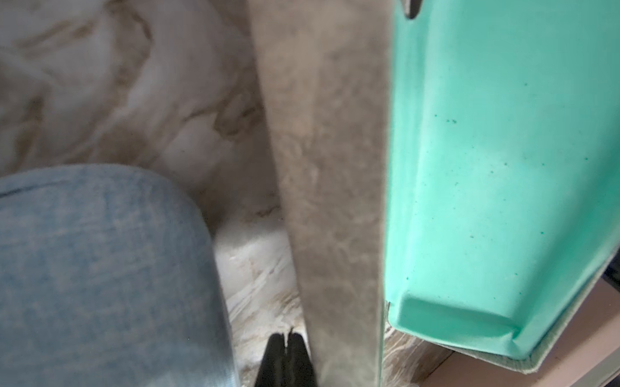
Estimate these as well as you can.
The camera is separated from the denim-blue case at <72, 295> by 0.055 meters.
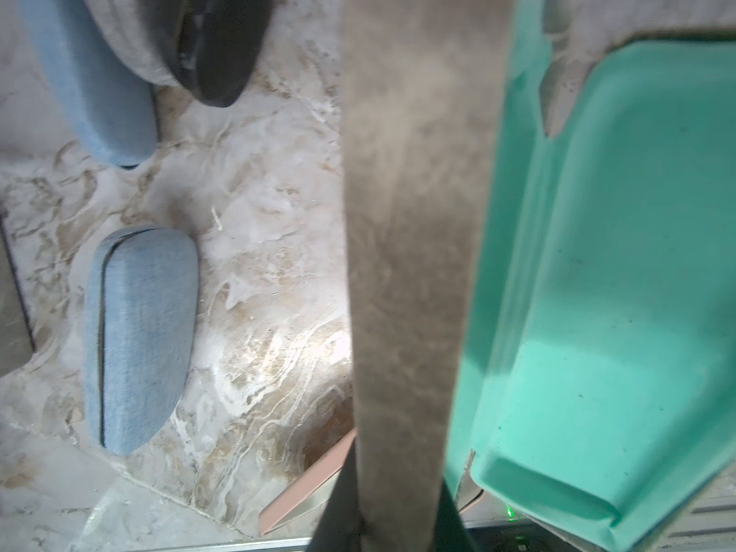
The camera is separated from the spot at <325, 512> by 0.068 meters.
